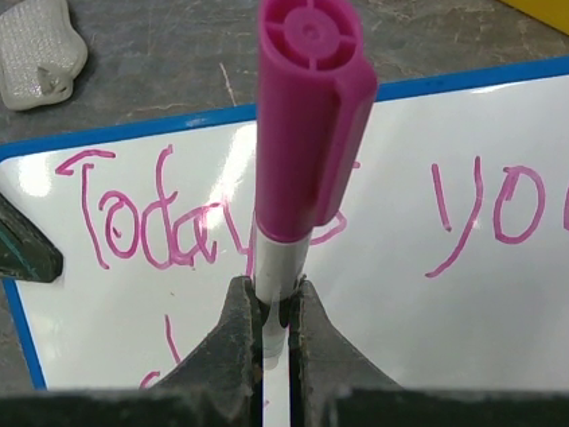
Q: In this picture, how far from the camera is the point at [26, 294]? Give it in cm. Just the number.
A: 22.6
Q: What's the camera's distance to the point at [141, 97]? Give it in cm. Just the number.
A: 44.4
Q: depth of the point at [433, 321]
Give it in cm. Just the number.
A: 19.7
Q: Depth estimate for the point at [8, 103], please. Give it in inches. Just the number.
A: 18.5
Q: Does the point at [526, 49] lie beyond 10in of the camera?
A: yes
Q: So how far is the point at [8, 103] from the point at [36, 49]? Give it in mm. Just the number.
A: 56
